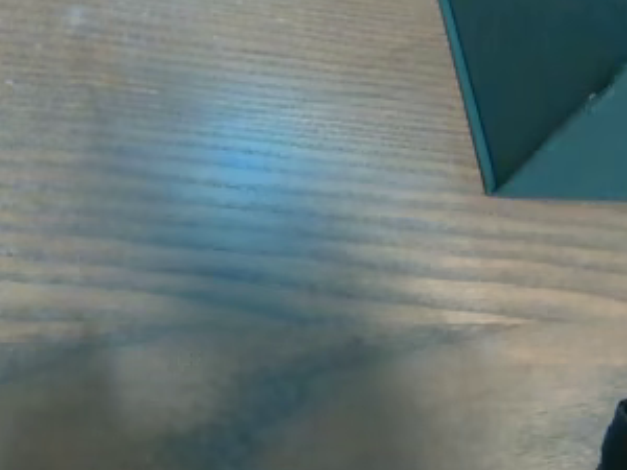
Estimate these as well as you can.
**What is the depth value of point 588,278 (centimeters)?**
23.0 centimeters

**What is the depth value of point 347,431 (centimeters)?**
18.7 centimeters

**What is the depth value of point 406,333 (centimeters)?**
20.4 centimeters

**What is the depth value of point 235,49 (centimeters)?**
23.3 centimeters

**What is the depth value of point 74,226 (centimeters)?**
19.0 centimeters

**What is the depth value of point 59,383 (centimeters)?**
17.2 centimeters

